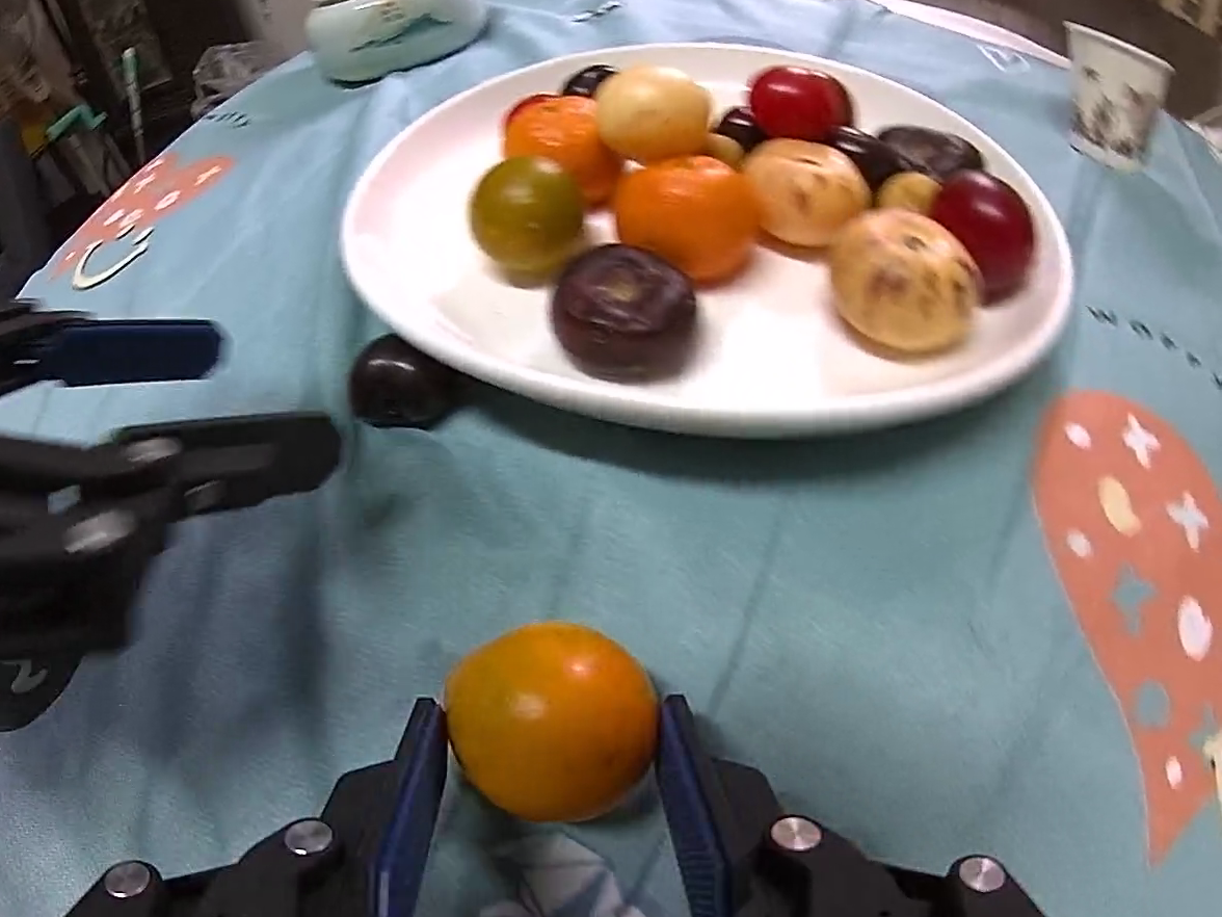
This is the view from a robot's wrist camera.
(1) i need the depth for the red tomato seen at (791, 101)
I need it in inches.
Solution: 6.6
(2) Could you tell me how far apart the orange fruit seen at (549, 707) and the red tomato seen at (791, 101) really are, in inches?
Solution: 8.2
(3) Which is the more distant of the orange fruit seen at (549, 707) and the white plate seen at (773, 369)?
Solution: white plate
(4) Would you mind estimating how wide the orange fruit seen at (549, 707) is, in inches?
Solution: 1.5
